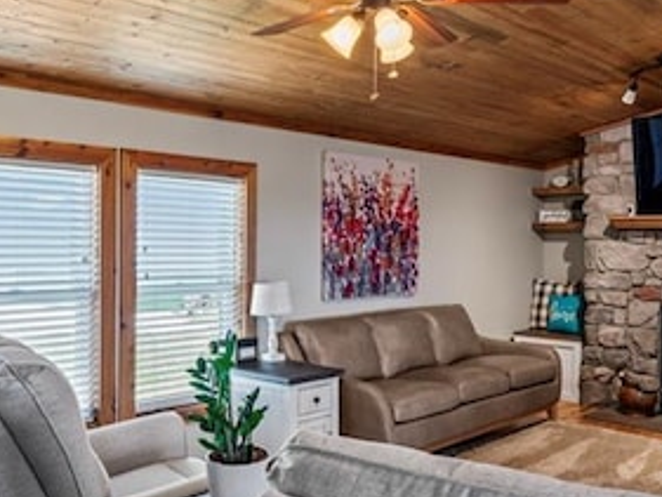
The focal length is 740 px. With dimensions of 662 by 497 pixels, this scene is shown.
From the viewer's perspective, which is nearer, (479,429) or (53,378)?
(53,378)

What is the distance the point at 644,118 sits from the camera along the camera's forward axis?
6.00 metres

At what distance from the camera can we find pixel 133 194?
432 cm

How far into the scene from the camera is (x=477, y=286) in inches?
266

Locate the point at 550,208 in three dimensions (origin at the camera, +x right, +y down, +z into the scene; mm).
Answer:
(2231, -407, 7392)

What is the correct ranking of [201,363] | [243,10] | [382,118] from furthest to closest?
[382,118]
[243,10]
[201,363]

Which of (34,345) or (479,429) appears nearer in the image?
(34,345)

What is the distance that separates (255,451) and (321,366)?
9.75 feet

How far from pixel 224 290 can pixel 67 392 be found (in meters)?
2.59

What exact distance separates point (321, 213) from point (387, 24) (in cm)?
282

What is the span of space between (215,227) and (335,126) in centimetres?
125

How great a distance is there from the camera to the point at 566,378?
6.53m

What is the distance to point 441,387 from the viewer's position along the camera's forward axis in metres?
4.83

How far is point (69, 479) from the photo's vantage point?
7.35ft

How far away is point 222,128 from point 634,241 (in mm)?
3749

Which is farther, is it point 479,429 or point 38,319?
point 479,429

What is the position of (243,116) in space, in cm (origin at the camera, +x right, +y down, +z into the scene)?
(-57, -87, 487)

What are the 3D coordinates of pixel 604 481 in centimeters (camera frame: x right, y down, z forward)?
(166, 142, 439)

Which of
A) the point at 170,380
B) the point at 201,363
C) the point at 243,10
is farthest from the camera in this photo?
the point at 170,380

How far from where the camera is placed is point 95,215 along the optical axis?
13.7 ft

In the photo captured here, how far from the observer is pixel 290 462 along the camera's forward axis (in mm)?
1450

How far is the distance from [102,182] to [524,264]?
4.52 m

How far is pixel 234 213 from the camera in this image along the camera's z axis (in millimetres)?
4907
